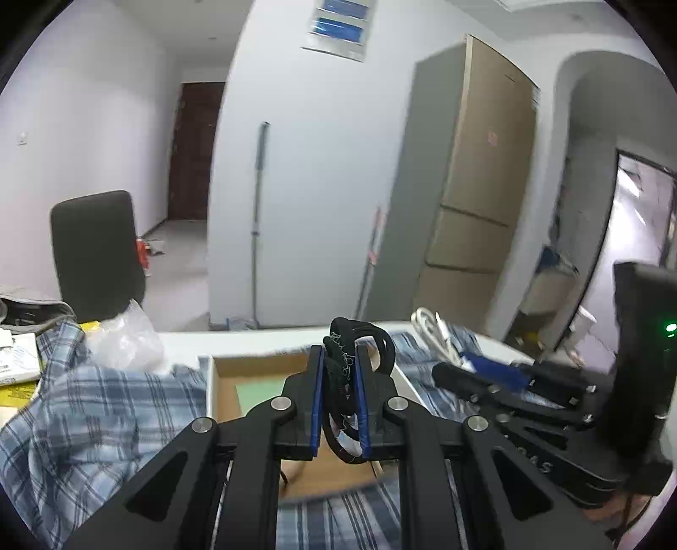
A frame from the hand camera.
(1) What is the distance between the camera and the surface at (291, 144)? [metres]
Solution: 1.147 meters
(2) Which lies at the greater depth: the surface at (288, 68) or the surface at (317, 354)?
Solution: the surface at (288, 68)
(3) What's the as-the-crow-flies distance from the surface at (544, 344) to the surface at (202, 85)? [metres]
Solution: 5.300 meters
(4) Depth reading at the surface at (505, 264)? [metres]
Solution: 1.280 meters
(5) what depth is the surface at (202, 85) at
[metres]
Solution: 2.624 meters
